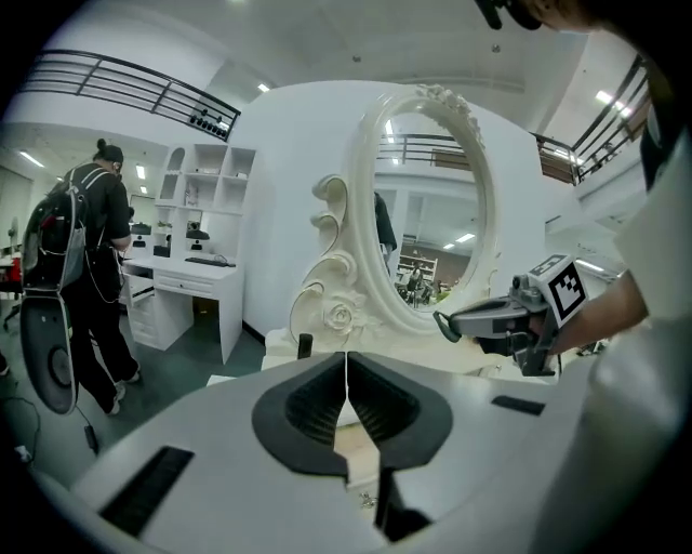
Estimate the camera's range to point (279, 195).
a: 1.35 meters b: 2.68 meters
a

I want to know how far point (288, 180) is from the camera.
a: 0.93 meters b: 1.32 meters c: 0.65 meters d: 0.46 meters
b

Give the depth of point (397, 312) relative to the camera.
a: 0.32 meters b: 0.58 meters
a

